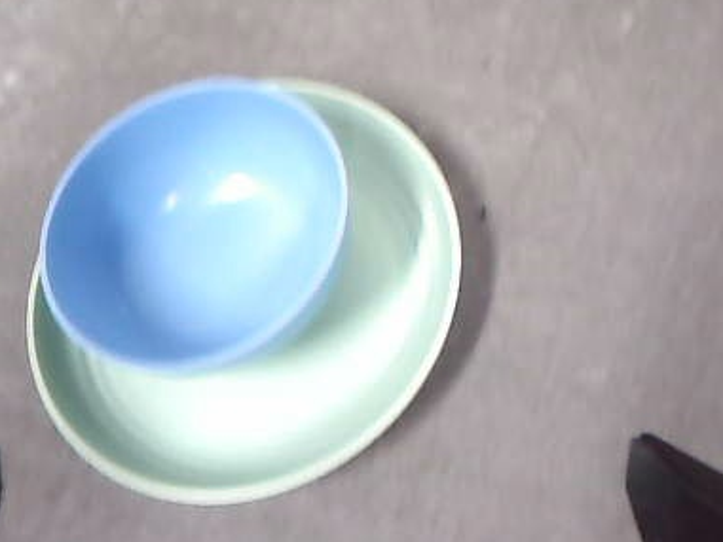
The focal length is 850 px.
> To bring the bowl at x=194, y=224 to the plate at x=393, y=317, is the motion to the right or to the left in the image?
A: left
B: right
B: right
> If the gripper were moved 0.46 m forward, would its fingertips pass beyond the bowl at x=194, y=224?
A: Yes
B: No
A: Yes
> If the robot picked up the bowl at x=194, y=224 and carried it over to the plate at x=393, y=317, would it move up or down in the image?
A: down
B: up
A: down
